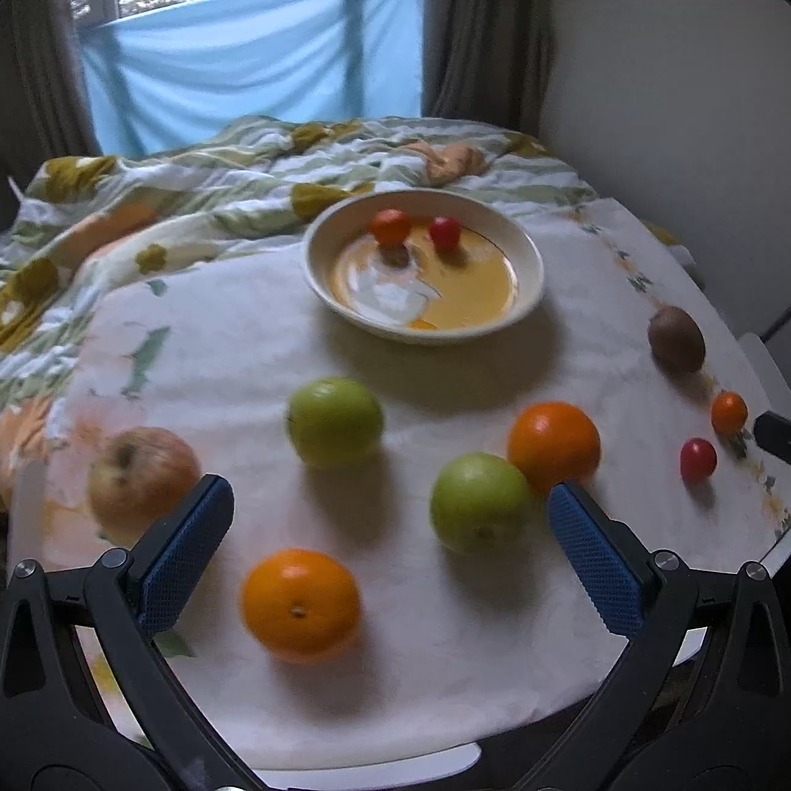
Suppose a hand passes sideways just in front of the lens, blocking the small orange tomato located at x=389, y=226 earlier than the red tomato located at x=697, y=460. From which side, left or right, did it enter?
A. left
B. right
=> A. left
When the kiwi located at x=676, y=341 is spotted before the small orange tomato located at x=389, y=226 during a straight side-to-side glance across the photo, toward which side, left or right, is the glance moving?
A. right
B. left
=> B. left
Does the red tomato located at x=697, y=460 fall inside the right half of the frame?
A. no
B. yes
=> B. yes
